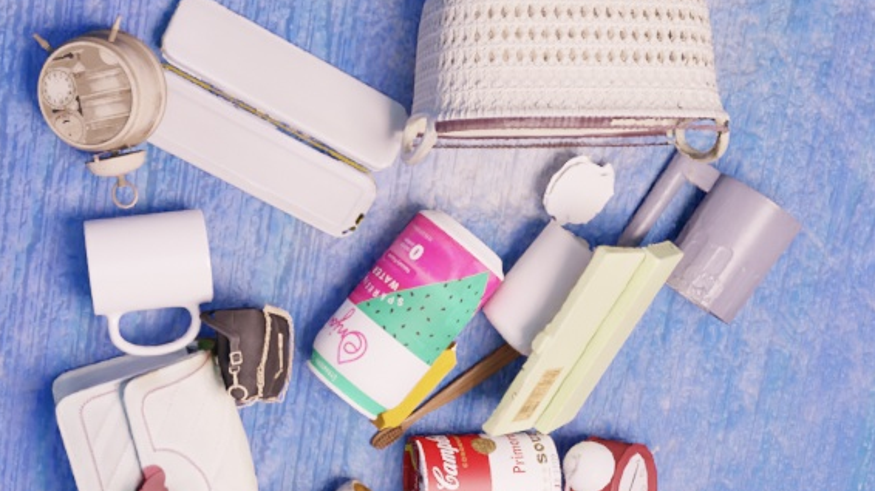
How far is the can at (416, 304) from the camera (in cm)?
115.6
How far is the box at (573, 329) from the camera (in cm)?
115.9
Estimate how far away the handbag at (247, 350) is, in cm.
112.1
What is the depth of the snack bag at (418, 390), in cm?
120.5
